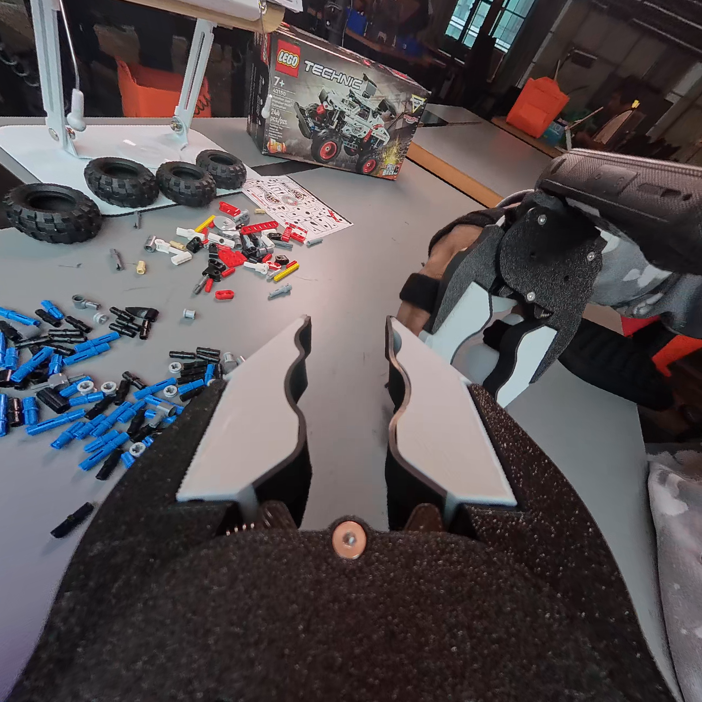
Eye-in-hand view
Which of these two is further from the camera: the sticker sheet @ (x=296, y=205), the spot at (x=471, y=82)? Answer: the spot at (x=471, y=82)
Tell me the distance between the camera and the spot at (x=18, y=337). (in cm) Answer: 18.3 cm
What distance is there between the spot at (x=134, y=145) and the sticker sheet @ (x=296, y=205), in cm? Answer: 18.7 cm
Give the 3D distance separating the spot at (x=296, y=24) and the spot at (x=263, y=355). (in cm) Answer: 331.6 cm
